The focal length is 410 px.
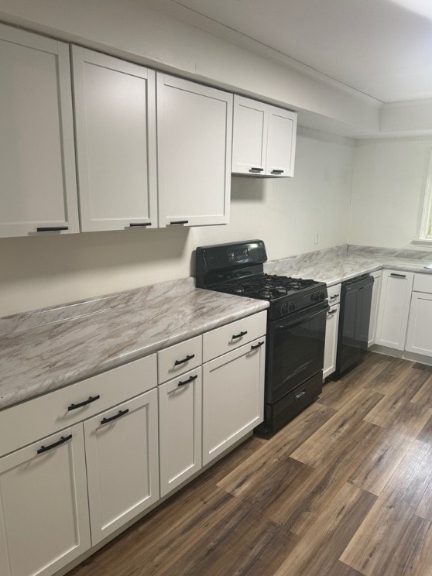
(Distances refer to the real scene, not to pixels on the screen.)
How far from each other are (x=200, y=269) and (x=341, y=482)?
1.58 meters

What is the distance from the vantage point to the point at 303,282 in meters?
3.05

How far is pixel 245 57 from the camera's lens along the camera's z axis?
2.41m

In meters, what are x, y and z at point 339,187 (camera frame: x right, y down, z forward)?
(1.35, -1.10, 4.49)

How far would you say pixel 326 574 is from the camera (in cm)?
176

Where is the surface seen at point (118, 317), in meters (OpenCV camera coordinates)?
(-0.52, 0.16, 2.20)

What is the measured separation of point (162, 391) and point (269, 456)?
1.05 metres

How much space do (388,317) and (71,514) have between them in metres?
3.40

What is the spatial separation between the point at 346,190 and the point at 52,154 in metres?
3.69

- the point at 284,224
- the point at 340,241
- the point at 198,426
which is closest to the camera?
the point at 198,426

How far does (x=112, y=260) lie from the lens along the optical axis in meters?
2.34

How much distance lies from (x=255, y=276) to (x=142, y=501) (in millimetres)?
1877

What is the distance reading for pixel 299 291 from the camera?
2.79 meters

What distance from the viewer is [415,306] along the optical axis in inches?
153

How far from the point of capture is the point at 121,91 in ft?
6.20

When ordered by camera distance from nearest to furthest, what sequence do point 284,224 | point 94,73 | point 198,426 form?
point 94,73 < point 198,426 < point 284,224

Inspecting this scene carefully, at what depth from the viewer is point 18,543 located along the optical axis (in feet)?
4.80

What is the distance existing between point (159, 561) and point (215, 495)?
48 cm

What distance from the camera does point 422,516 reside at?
6.89 ft

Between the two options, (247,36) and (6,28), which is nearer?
(6,28)

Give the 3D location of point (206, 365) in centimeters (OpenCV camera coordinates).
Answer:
(-5, 41, 215)

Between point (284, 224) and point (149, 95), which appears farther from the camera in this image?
point (284, 224)

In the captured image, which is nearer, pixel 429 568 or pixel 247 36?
pixel 429 568
